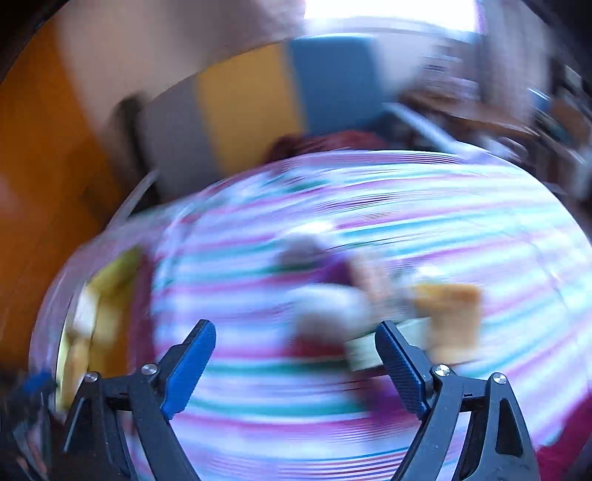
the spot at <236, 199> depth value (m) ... 0.438
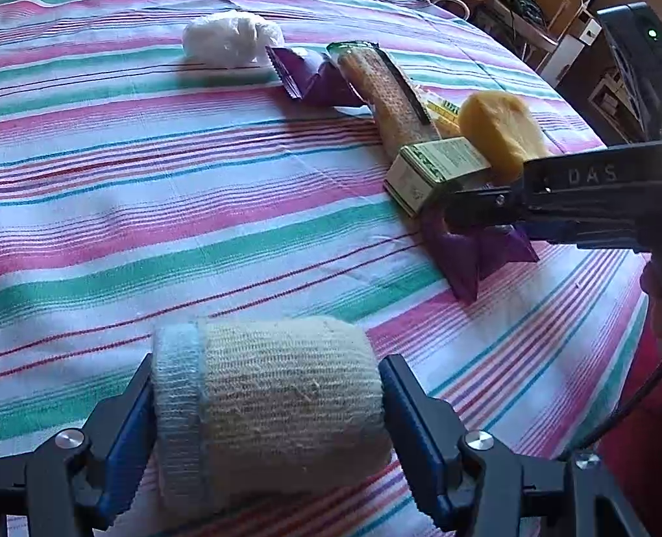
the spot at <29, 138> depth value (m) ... 0.160
